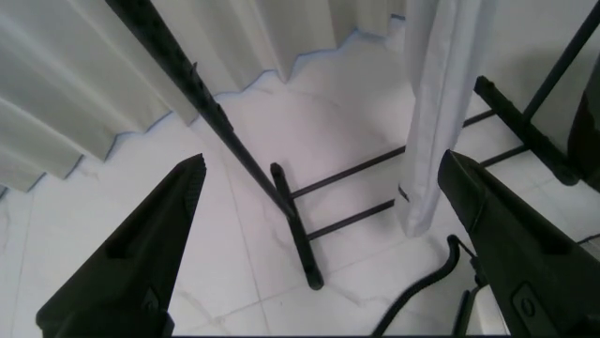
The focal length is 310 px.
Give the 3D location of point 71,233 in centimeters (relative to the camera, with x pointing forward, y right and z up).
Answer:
(105.7, -79.0, -22.5)

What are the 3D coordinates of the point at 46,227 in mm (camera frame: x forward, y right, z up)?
(1094, -912, -213)

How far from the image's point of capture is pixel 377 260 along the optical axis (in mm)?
782

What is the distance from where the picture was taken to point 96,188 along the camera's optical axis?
1.132 metres

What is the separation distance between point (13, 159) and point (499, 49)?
1.754 meters

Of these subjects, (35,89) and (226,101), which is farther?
(226,101)

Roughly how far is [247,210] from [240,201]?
4.3 centimetres

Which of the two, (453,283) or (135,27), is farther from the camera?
(453,283)

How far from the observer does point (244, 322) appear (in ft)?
2.572

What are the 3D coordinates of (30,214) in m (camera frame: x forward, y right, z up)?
(1.142, -1.012, -0.172)

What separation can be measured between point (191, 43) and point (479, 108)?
37.45 inches

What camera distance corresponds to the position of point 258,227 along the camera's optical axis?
0.907 meters

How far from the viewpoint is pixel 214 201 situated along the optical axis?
0.987 metres

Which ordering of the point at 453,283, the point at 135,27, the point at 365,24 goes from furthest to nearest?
the point at 365,24 → the point at 453,283 → the point at 135,27

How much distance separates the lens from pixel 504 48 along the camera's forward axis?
1.028 metres

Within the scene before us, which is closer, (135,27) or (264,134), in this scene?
(135,27)

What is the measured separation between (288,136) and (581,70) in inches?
36.02

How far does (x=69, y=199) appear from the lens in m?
1.133

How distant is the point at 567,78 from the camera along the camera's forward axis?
2.956 ft

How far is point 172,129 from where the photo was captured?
1198 millimetres

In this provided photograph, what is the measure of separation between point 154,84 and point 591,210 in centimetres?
130.3

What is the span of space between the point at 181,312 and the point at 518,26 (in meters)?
1.451

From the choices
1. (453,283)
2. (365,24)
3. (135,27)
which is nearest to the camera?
(135,27)
